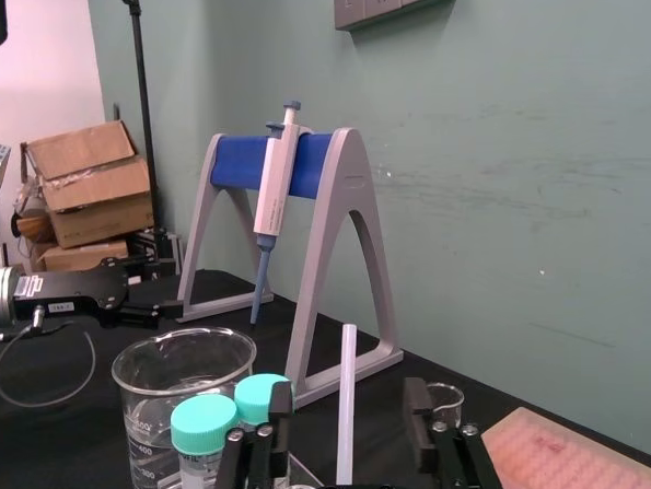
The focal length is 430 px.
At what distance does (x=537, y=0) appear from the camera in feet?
1.984

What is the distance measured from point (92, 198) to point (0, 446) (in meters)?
1.451

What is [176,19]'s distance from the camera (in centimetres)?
147.0

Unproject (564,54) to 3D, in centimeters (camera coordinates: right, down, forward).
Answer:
(32.8, -26.2, 59.1)

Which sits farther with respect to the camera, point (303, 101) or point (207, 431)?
point (303, 101)

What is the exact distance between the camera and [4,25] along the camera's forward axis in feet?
3.470

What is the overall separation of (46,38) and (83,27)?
0.196 m

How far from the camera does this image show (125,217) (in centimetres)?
176.5

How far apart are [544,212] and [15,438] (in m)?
0.701

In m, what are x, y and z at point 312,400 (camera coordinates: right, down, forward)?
(-0.013, 0.159, 0.436)

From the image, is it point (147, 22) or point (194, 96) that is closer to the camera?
point (194, 96)

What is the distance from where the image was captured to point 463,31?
0.694 metres

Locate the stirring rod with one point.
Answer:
(346, 362)

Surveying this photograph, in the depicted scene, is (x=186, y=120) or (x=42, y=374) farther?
(x=186, y=120)

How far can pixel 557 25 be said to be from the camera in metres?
0.592

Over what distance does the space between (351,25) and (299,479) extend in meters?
0.813

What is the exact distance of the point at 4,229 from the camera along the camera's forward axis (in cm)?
224.0

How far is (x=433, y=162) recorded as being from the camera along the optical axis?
77.7cm
